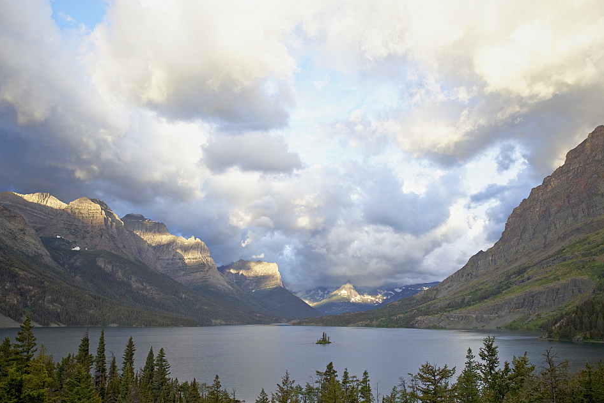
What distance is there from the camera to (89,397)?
70202mm

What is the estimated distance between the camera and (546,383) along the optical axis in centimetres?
5237

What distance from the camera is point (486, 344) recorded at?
4445 cm

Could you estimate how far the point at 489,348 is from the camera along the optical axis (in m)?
44.0

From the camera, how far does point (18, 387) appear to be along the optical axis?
187ft

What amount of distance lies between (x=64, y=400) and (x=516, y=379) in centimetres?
7094

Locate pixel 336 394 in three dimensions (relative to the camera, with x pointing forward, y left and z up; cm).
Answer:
(6875, -604, -3385)

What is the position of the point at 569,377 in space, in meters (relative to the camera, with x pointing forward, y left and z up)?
(77.76, -52.79, -34.76)

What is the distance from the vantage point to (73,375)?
79.4m

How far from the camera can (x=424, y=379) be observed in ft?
168

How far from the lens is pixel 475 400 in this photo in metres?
57.8

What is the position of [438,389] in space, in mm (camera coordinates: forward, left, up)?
(51241, -17827, -24492)

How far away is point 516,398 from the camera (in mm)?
42774
